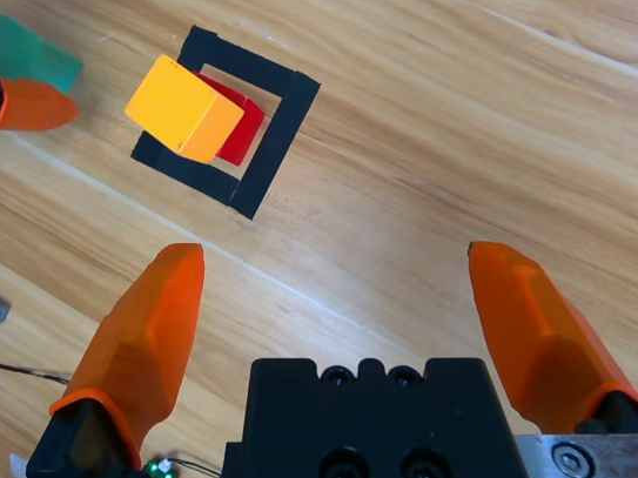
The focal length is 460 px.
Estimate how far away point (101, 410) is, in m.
0.083
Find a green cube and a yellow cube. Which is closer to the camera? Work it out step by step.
Green cube: pixel (17, 53), depth ≈ 29.8 cm
Yellow cube: pixel (173, 105), depth ≈ 23.7 cm
Depths: 23.7 < 29.8
Answer: yellow cube
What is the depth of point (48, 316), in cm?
33.8
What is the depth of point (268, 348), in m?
0.311
